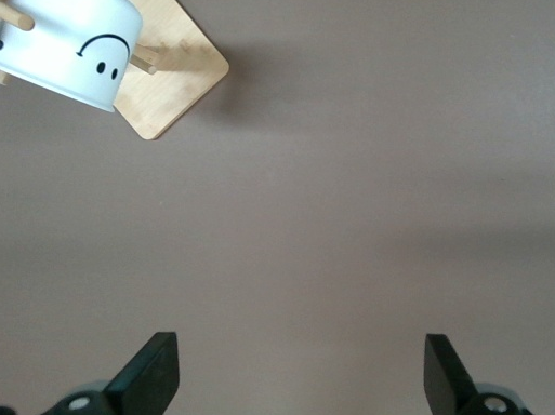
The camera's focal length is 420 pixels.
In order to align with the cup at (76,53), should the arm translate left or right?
left
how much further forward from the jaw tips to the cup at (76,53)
That'd be 15.0 cm.
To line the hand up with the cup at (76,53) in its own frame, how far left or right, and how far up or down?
You'd move 17.2 cm left and 15.4 cm up.
